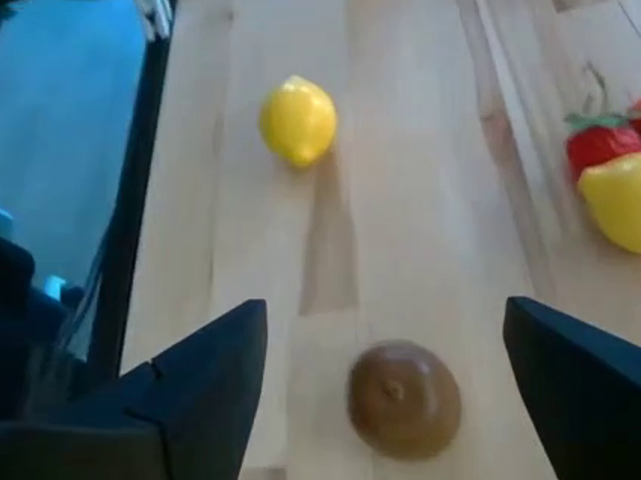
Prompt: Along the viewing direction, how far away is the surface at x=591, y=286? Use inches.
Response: 8.5 inches.

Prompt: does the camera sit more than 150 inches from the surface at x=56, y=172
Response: Nope.

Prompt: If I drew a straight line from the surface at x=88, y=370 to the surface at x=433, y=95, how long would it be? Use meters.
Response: 0.248 meters.

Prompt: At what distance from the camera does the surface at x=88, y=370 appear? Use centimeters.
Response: 27.0 centimeters.

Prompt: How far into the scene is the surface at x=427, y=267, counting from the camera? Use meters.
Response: 0.242 meters.

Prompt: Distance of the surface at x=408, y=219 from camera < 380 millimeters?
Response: Yep.

